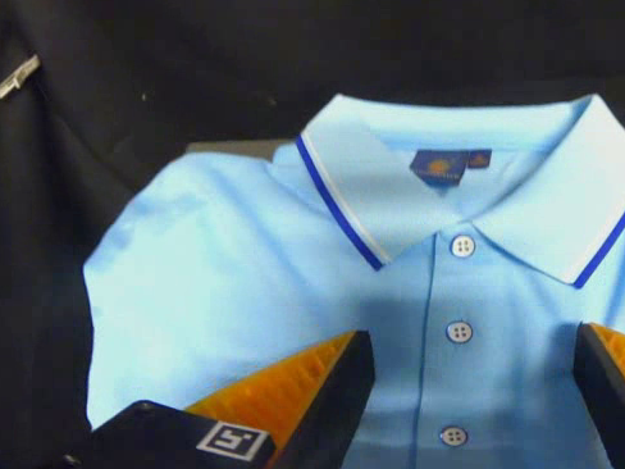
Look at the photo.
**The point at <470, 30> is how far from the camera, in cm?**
~54 centimeters

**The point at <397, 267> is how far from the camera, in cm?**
~18 centimeters

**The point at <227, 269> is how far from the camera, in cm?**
~21 centimeters

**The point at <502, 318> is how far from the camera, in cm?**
~15 centimeters

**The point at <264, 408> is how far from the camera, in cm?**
~11 centimeters

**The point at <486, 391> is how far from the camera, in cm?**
~14 centimeters

